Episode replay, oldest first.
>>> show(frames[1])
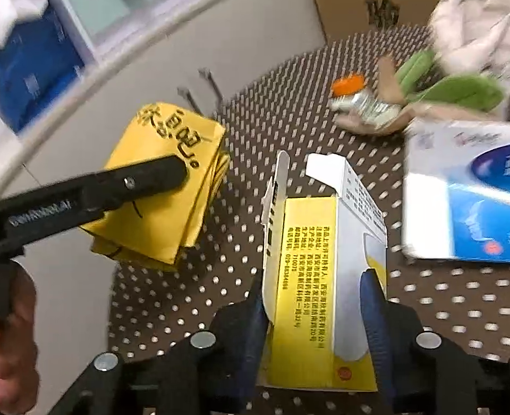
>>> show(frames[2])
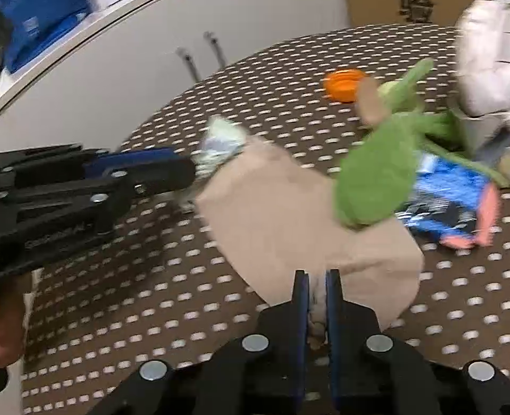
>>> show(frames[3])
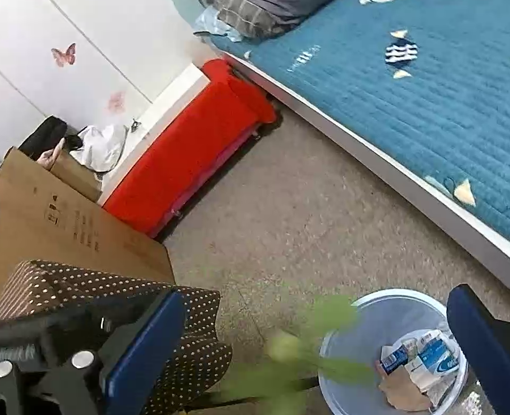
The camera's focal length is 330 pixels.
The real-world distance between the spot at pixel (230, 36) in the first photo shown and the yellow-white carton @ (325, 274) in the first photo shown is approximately 0.756 metres.
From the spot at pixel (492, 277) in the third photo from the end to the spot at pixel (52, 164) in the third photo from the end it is 0.636 metres.
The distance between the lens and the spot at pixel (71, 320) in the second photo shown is 0.177 metres.
